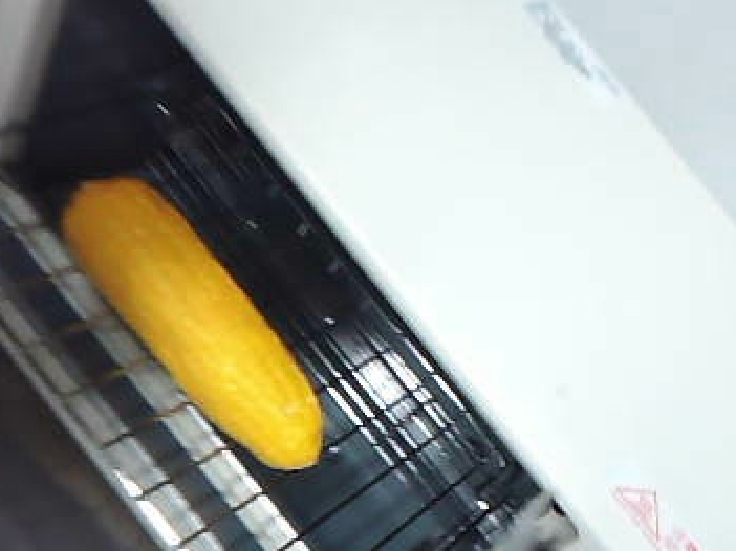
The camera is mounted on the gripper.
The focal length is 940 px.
How much does the corn measure along its longest side in cm? Just the number.
13.5

Jaw opening for the corn in cm? Just the number.
4.1

